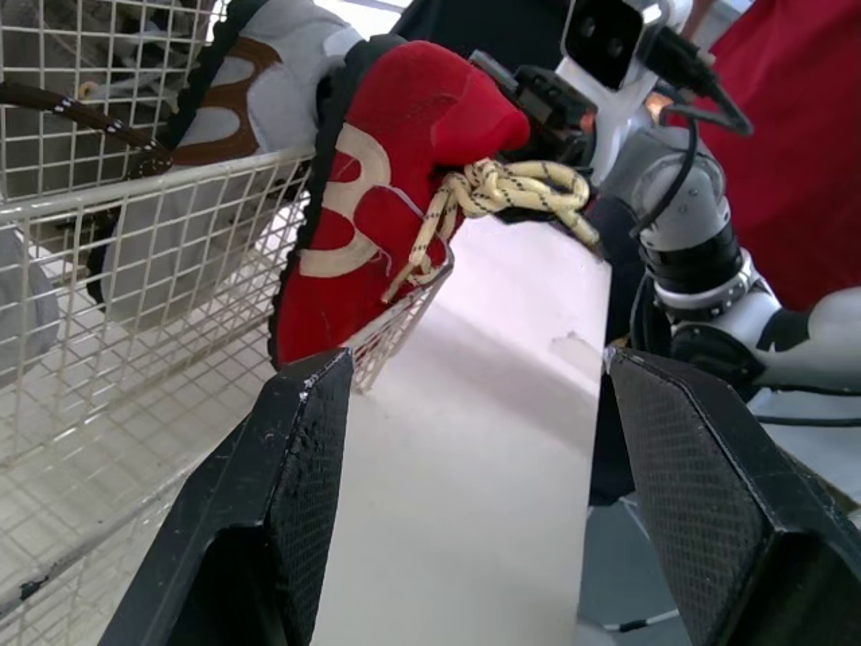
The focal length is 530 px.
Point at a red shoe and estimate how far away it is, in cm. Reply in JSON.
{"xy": [410, 113], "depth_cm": 18.5}
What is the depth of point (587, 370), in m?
0.484
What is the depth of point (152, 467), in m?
0.239
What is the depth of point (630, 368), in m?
0.096
